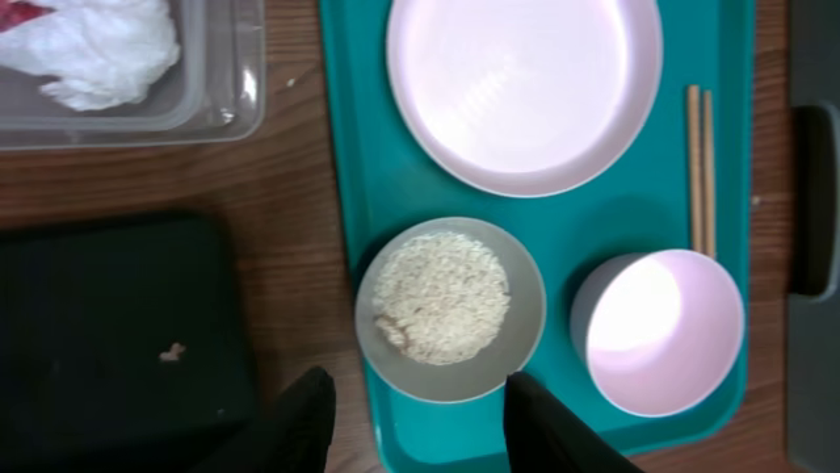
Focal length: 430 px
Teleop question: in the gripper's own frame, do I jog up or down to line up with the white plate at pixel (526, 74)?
It's up.
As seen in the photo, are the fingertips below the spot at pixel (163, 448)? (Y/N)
N.
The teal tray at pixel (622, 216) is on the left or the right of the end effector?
Looks like right.
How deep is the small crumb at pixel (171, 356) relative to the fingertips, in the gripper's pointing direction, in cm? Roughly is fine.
Around 15 centimeters forward.
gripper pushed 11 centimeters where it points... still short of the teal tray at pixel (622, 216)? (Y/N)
Y
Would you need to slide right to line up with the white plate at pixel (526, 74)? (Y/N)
Y
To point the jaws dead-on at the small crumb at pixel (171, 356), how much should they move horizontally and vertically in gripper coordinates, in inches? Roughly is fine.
You'd move 7 inches to the left and 5 inches down.
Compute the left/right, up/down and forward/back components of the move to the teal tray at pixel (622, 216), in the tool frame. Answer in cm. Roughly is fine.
The hand-frame displacement from the fingertips to the teal tray at pixel (622, 216) is 15 centimeters to the right, 6 centimeters down and 23 centimeters forward.
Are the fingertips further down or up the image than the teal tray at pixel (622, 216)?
In the image, the fingertips appear further down.
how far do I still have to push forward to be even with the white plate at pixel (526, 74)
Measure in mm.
It's 245 millimeters.
